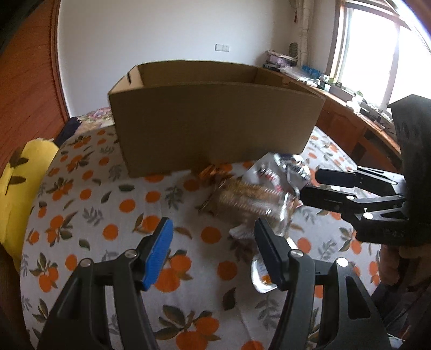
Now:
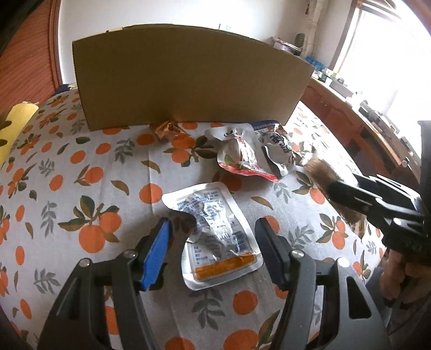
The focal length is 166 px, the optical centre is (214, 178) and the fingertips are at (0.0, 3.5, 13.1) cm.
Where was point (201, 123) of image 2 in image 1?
[234, 164]
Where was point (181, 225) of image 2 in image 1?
[241, 257]
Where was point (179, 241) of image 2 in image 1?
[242, 269]
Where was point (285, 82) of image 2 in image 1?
[302, 117]
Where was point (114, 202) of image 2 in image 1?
[180, 247]
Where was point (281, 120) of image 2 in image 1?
[298, 150]
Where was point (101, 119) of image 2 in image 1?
[144, 167]
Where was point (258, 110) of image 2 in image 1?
[280, 145]
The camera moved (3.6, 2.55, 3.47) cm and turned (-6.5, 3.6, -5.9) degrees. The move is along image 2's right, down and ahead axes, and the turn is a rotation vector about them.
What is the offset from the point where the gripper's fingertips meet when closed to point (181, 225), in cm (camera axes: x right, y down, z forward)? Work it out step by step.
Match in image 1: (241, 257)
Lens distortion: too large to triangulate
Depth by eye ≈ 12.7 cm
Right of the camera ≈ -2.7 cm
Down from the camera ≈ 3.7 cm
Offset = (right, down, depth) - fingertips = (-2.7, 3.7, 12.7) - (0.0, 3.5, 13.1) = (-2.7, 0.2, -0.4) cm
Between the fingers? maybe
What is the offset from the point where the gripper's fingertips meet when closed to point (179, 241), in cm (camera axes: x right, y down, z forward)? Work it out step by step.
Match in image 1: (242, 269)
Lens distortion: too large to triangulate
Depth by eye ≈ 11.8 cm
Right of the camera ≈ -2.7 cm
Down from the camera ≈ 4.8 cm
Offset = (right, down, depth) - fingertips = (-2.7, 4.8, 11.8) - (0.0, 3.5, 13.1) = (-2.7, 1.3, -1.3) cm
Between the fingers? maybe
